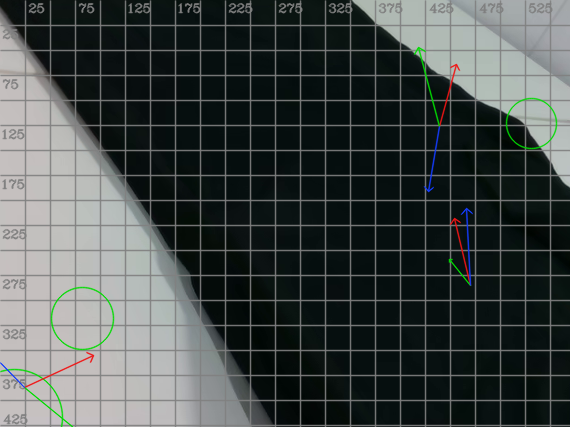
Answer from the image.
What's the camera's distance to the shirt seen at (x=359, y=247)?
About 0.354 meters.
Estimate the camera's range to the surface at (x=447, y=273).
About 0.371 meters.
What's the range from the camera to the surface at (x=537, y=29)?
About 1.010 meters.
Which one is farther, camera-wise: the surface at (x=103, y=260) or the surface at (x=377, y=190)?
The surface at (x=377, y=190).
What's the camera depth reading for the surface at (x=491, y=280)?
About 0.386 meters.
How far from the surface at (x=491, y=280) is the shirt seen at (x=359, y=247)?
About 0.101 meters.
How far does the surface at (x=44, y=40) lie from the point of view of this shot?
About 0.391 meters.
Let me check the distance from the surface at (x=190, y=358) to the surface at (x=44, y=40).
About 0.265 meters.
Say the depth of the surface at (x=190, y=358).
About 0.244 meters.
